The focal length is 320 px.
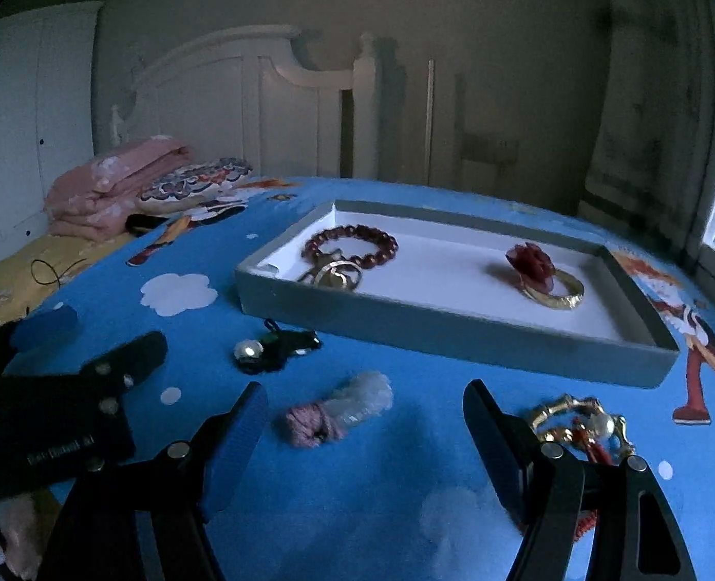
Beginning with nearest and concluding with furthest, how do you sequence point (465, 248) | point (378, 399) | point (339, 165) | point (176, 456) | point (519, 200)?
point (176, 456) < point (378, 399) < point (465, 248) < point (519, 200) < point (339, 165)

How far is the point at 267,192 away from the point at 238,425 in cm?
45.6

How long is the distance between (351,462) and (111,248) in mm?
1035

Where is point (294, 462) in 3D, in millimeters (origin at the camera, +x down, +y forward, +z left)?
(72, 118, 27)

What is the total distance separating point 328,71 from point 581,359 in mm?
1093

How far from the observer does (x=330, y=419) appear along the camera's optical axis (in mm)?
123

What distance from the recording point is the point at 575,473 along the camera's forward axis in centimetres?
5.3

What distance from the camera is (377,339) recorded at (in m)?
0.181

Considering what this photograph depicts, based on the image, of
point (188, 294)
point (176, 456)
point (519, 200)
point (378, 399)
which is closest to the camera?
point (176, 456)

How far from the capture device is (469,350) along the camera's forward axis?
165 mm

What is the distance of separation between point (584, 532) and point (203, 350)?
0.222 m

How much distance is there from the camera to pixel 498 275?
0.831 feet

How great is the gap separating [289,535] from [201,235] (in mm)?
341

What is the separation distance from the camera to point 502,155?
0.847m

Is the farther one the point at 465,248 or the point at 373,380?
the point at 465,248

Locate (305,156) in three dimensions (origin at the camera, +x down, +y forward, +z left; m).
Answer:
(-0.472, 1.036, 0.184)

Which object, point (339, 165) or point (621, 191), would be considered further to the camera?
point (339, 165)

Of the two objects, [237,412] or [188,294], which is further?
[188,294]

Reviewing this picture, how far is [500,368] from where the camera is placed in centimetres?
16.3

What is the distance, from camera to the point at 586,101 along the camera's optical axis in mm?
648

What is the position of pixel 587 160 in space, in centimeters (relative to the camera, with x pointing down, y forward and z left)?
(-42.1, 73.6, -71.2)

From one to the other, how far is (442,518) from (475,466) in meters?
0.029

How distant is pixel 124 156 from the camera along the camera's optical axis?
0.863 meters
